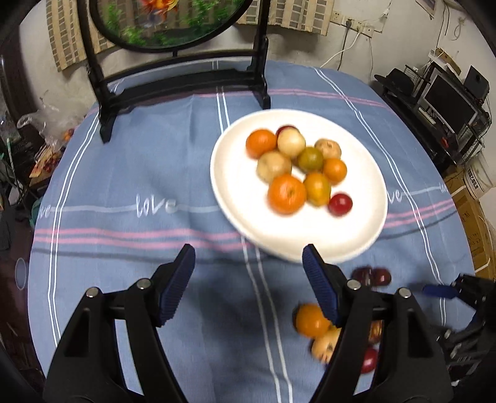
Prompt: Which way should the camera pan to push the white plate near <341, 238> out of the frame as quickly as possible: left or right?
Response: left

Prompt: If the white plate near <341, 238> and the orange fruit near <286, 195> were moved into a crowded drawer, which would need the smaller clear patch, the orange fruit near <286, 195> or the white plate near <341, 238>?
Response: the orange fruit

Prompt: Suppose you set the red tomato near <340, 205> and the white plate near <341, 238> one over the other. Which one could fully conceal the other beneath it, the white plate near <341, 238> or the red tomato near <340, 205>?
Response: the white plate

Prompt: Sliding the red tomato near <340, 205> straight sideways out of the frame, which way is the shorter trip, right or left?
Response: right

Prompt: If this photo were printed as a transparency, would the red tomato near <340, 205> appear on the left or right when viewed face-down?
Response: left

